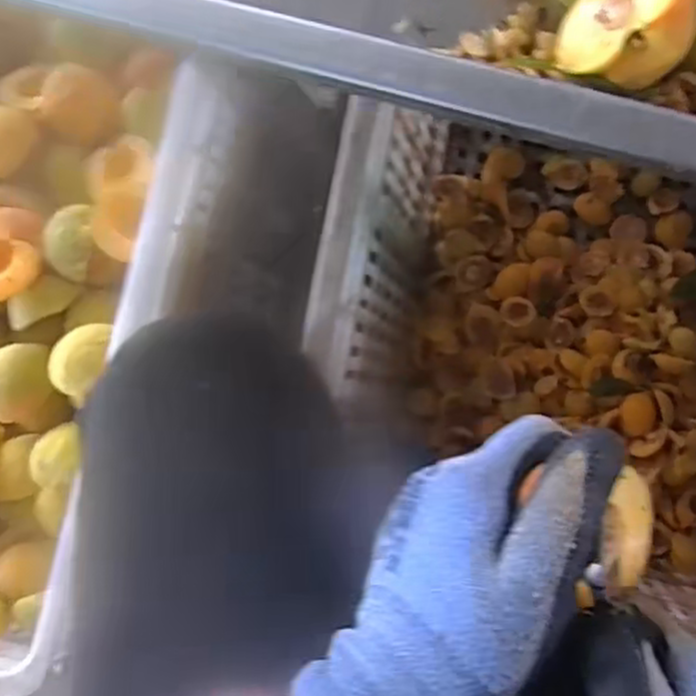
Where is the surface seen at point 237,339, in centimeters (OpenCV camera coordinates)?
(-6.8, -0.5, 48.2)

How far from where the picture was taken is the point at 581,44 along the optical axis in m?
0.306

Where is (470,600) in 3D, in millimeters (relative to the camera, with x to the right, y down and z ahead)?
(39, 80, 230)

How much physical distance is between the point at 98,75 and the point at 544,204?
42.5 centimetres

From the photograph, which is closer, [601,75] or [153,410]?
[601,75]

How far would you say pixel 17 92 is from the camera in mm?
647

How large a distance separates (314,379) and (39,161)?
30.3 cm

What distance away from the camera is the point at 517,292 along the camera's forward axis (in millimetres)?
700

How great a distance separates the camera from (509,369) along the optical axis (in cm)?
69.4

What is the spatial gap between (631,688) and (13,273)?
513 mm

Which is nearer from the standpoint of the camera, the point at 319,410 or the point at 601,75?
the point at 601,75

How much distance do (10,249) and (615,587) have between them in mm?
499

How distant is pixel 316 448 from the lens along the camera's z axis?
498 mm

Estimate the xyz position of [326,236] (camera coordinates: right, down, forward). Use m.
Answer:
(-0.012, -0.074, 0.500)

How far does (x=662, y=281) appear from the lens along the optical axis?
692 millimetres

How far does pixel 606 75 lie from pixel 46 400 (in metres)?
0.463

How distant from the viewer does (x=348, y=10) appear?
0.369 m

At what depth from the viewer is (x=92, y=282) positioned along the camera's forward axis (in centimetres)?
61.0

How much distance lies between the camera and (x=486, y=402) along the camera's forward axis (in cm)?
70.5

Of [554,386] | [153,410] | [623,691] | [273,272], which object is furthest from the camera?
[273,272]

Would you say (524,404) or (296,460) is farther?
(524,404)

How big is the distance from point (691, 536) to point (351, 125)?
45.5cm

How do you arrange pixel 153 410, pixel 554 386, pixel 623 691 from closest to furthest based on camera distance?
1. pixel 623 691
2. pixel 153 410
3. pixel 554 386
